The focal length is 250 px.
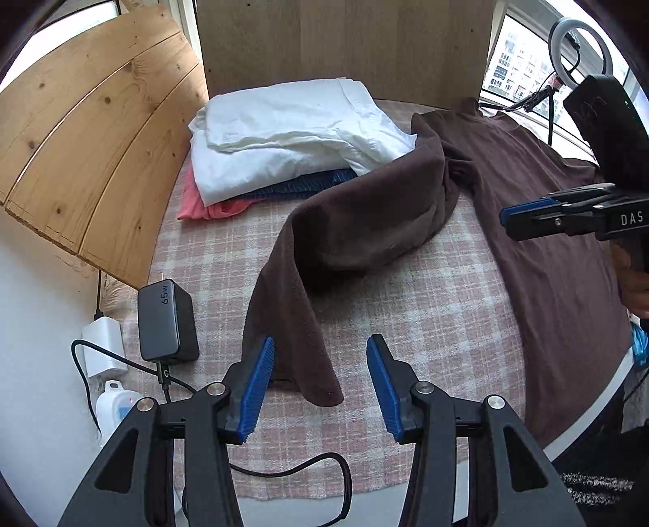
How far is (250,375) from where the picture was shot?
3.26 inches

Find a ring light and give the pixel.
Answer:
(575,44)

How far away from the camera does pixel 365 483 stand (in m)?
0.147

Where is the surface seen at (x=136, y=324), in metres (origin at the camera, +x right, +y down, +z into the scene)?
(-0.186, 0.051, 0.198)

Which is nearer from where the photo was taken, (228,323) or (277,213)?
(228,323)

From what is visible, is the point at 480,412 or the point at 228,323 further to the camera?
the point at 228,323

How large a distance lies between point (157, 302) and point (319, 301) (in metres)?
0.138

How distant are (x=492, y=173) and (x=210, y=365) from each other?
44.6 centimetres

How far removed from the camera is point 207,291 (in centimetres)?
21.6

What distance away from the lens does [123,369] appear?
16.4 cm

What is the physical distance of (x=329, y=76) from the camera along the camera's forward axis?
323 millimetres

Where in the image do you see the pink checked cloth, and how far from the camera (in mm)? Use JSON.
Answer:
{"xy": [405, 307], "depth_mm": 211}

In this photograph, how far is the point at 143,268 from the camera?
20.9cm

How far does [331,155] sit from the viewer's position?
22.5 centimetres

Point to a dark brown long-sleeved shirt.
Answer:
(551, 280)

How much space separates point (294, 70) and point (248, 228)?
0.973 feet

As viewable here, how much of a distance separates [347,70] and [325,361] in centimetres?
43.3

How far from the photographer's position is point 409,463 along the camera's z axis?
15.3cm

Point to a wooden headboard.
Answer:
(89, 134)

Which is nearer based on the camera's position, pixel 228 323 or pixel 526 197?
pixel 228 323

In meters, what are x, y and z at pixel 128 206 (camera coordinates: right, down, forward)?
(-0.196, -0.070, 0.192)
